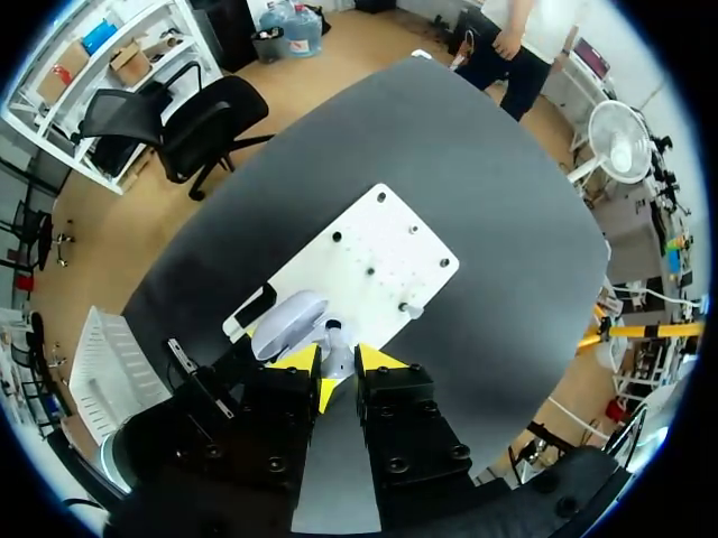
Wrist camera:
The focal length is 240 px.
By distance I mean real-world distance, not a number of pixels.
Prompt: What's the spatial distance between the point at (435, 309) and the point at (517, 415)? Tell me briefly.
Response: Around 273 mm, point to point.

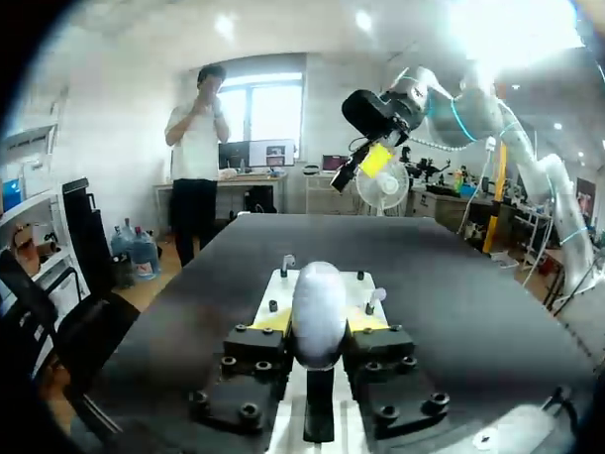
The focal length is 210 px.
Prompt: What's the spatial distance between the point at (271, 303) and the case @ (318, 311)? Tell me briefly.
Response: Around 178 mm, point to point.

